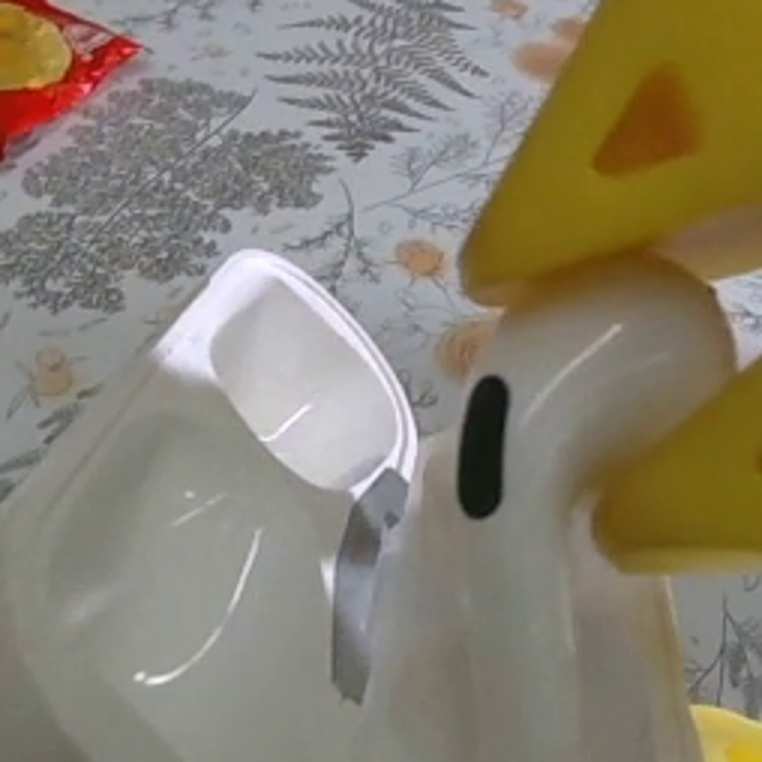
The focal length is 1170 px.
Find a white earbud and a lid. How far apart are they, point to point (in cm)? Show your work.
White earbud: at (607, 355), depth ~ 6.3 cm
Lid: at (148, 649), depth ~ 5.6 cm
Difference in the image plane ~ 2.7 cm
Depth difference = 6.3 - 5.6 = 0.7 cm
Total distance = sqrt(difference in the image plane**2 + depth difference**2) = sqrt(2.7**2 + 0.7**2) = 2.8 cm
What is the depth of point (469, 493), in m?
0.064
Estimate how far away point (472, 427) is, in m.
0.065
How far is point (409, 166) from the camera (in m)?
0.480
